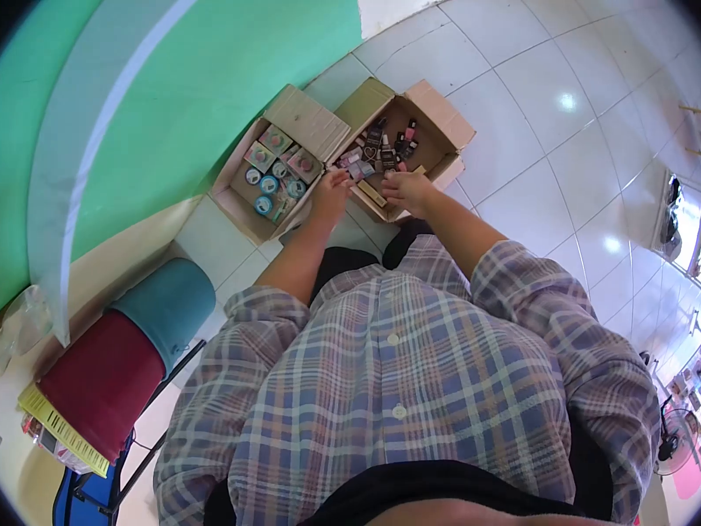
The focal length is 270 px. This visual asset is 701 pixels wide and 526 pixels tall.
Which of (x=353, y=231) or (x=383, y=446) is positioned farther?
(x=353, y=231)

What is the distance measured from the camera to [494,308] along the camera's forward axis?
0.301m

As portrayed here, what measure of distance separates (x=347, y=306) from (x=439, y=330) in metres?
0.125

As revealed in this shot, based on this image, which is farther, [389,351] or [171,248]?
[171,248]

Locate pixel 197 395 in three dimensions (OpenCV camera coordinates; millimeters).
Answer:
(-153, 130, 212)

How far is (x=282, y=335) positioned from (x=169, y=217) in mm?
601

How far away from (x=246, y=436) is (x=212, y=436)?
0.125ft

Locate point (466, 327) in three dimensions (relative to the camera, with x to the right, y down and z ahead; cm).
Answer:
(10.0, 5.6, 21.4)

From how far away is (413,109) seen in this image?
23.61 inches

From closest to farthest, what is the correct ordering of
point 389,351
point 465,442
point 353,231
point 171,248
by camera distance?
point 465,442, point 389,351, point 353,231, point 171,248

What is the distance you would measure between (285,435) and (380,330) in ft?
0.471

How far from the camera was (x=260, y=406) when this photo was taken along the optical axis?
7.26 inches

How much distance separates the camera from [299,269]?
42.5 centimetres

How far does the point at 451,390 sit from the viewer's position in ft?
0.599

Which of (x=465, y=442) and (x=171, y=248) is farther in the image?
(x=171, y=248)

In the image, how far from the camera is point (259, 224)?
0.764m

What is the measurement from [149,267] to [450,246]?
35.08 inches

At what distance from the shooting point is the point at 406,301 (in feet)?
0.974

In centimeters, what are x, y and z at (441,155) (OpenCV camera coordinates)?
(24.3, -29.1, 65.5)

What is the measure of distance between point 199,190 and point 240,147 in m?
0.178

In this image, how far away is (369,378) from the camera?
22.2cm

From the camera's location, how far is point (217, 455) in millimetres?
147

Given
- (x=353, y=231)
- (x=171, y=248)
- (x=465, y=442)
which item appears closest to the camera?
(x=465, y=442)
